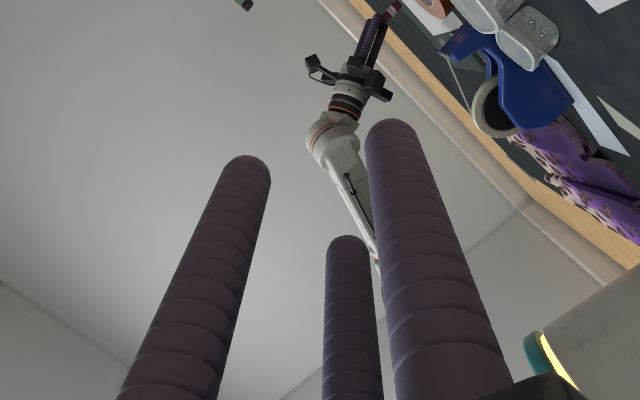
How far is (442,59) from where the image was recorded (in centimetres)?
112.2

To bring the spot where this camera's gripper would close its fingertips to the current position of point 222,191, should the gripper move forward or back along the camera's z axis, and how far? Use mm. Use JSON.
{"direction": "back", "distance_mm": 30}

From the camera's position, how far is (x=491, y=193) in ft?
7.08

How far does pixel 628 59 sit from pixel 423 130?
1698mm

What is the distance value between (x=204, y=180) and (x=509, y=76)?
1.90 meters

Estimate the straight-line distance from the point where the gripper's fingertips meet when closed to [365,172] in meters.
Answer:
0.59

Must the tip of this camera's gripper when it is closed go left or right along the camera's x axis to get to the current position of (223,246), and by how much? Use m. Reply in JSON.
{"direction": "left", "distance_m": 0.026}

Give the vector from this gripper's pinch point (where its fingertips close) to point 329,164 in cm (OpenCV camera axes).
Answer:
(1.4, -5.9, 55.9)

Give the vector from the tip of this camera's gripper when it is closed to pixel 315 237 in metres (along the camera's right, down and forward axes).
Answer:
(-0.030, 0.230, 2.163)

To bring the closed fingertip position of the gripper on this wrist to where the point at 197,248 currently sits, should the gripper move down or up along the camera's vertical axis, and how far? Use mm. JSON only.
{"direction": "down", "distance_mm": 17}

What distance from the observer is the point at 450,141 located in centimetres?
206.2

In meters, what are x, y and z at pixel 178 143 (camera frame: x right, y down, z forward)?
(-0.782, -0.312, 2.129)

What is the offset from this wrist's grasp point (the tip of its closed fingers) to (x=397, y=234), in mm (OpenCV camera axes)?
(12, 12, -65)

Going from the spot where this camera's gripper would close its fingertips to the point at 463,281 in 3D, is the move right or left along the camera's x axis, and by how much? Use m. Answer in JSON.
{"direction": "right", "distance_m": 0.021}

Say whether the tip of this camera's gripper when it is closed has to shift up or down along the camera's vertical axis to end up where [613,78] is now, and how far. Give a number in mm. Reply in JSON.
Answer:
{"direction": "up", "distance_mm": 131}

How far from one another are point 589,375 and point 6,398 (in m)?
2.81

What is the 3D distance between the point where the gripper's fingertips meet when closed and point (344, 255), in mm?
26

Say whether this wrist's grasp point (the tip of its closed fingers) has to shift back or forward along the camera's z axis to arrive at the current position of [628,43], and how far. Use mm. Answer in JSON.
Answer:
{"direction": "forward", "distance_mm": 221}

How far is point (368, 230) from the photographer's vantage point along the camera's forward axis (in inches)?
30.04

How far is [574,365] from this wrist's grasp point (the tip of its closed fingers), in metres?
0.28
